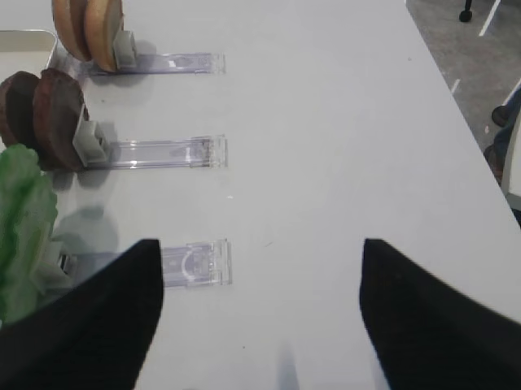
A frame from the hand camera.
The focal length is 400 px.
Operator: Need the left-right offset of the lettuce at pixel (24, 223) wrt the fingertips.
Robot: left: 139 millimetres
Operator: Still short of the lettuce at pixel (24, 223) after the jaws advance 40 millimetres straight ahead?
Robot: yes
